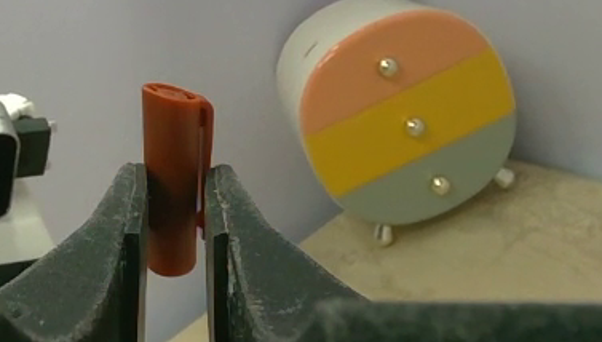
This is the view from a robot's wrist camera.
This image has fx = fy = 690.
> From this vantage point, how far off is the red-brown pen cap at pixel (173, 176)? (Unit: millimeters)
Roughly 142 mm
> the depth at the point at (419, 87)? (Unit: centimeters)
Roughly 76 cm
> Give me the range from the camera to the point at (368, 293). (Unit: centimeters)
Roughly 79 cm
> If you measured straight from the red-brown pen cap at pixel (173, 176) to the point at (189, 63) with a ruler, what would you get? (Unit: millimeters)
Roughly 700 mm
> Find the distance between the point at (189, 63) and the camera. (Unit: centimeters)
Roughly 82 cm
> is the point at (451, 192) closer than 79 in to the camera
Yes
